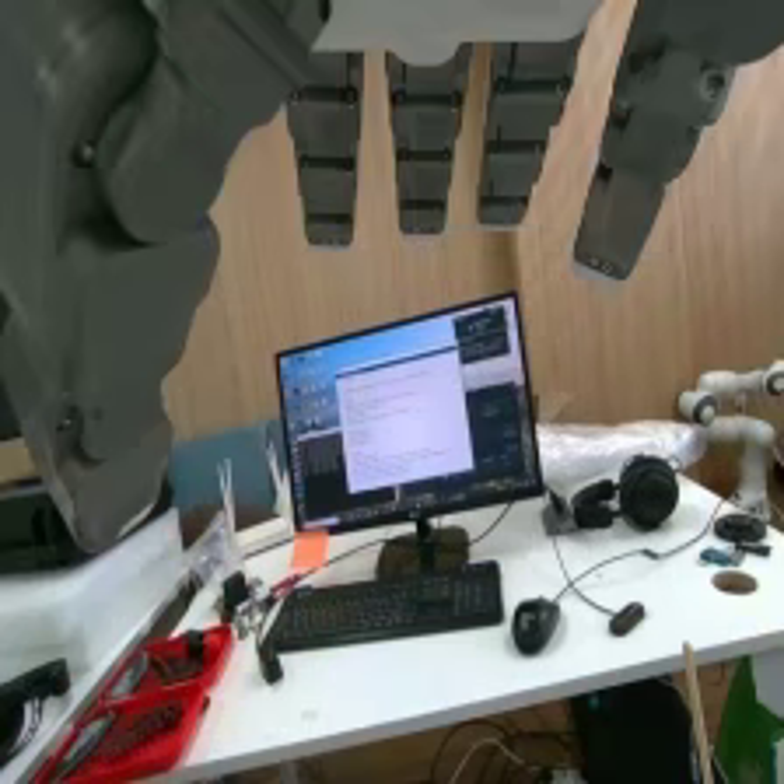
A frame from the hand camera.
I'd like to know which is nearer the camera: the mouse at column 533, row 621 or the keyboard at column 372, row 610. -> The mouse is nearer.
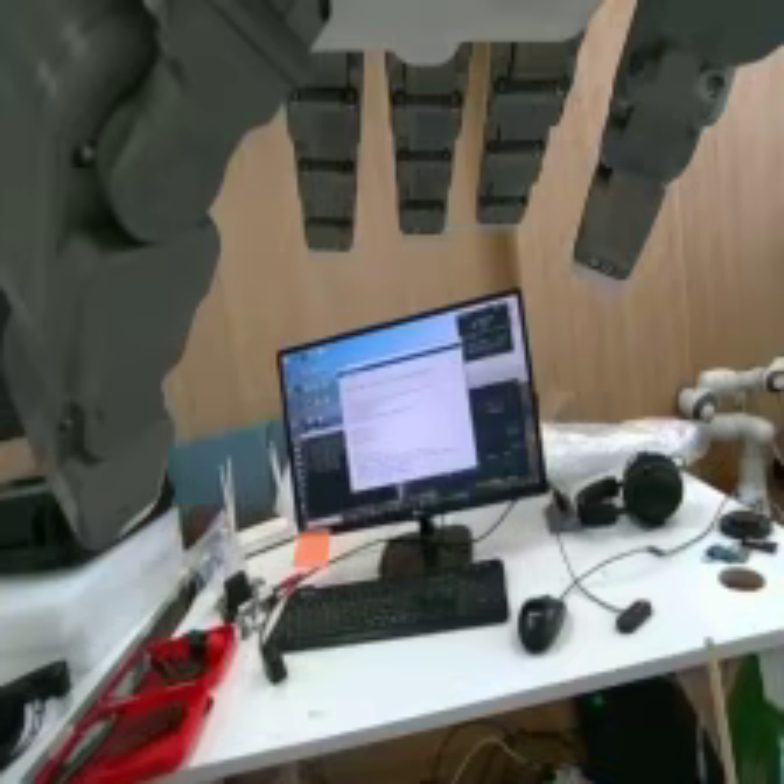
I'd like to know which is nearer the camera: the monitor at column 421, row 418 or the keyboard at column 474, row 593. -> The keyboard is nearer.
